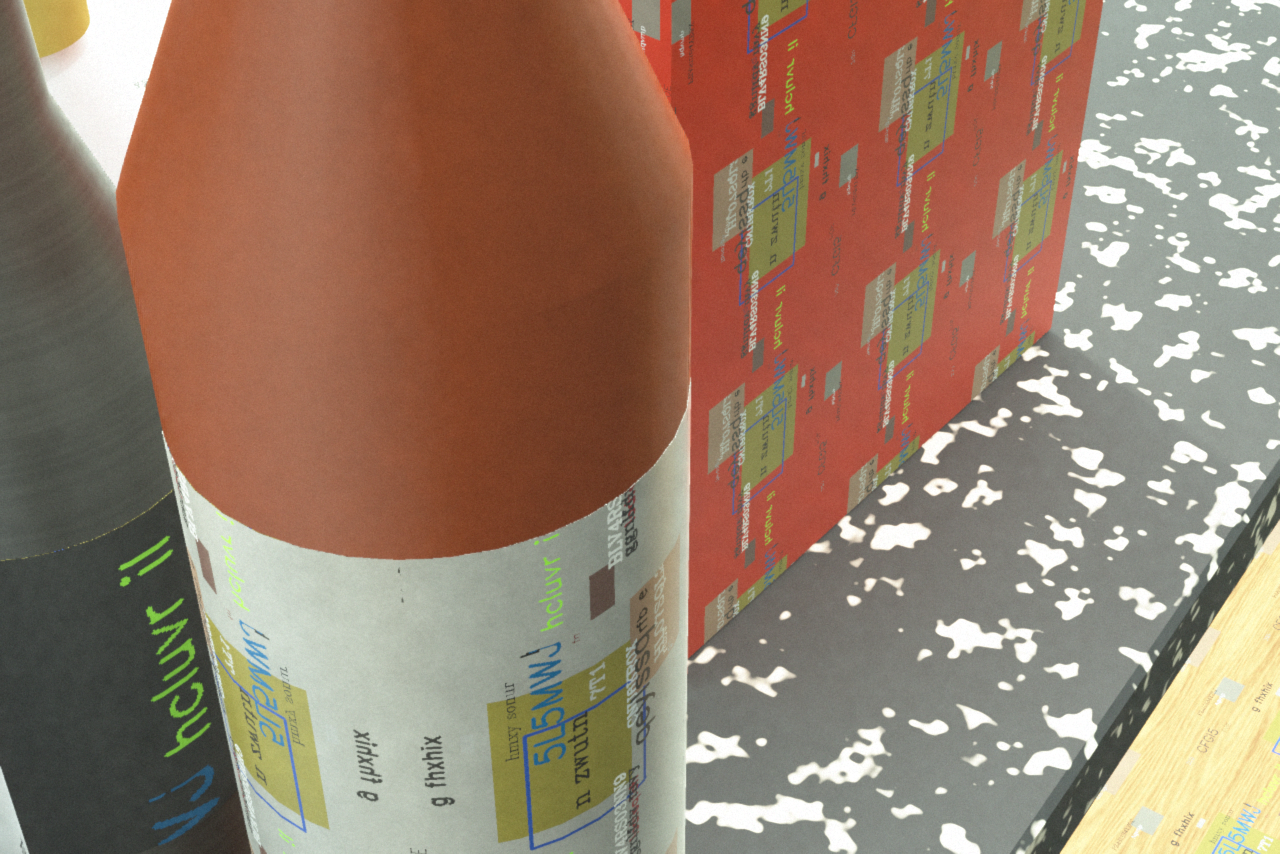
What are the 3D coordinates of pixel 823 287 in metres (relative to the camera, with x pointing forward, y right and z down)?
(0.419, 0.040, -0.030)

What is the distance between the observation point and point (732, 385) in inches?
15.94

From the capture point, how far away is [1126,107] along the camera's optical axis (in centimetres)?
63.2

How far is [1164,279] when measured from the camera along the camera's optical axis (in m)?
0.557

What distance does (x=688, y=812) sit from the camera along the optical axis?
0.409m

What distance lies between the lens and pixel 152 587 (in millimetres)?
320

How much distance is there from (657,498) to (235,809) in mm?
138

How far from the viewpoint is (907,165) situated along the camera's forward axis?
42.7cm

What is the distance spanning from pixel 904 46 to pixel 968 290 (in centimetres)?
9.4

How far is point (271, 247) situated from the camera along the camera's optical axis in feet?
0.746

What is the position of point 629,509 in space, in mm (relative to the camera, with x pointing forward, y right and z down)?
(264, -1, 11)

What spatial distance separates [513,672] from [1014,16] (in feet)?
0.775

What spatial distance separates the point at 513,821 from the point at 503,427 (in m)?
0.075

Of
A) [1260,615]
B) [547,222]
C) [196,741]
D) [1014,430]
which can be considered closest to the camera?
[547,222]

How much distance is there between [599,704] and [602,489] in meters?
0.041

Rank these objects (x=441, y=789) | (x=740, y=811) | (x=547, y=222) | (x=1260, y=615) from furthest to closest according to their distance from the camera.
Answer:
(x=1260, y=615) > (x=740, y=811) > (x=441, y=789) > (x=547, y=222)

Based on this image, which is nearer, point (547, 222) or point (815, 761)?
point (547, 222)

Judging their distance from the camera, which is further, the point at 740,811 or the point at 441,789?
the point at 740,811

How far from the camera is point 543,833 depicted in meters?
0.292

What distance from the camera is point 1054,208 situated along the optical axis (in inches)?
19.84

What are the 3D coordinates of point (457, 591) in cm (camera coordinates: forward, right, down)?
(25.5, -2.4, 2.2)

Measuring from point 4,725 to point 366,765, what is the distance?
0.274 ft
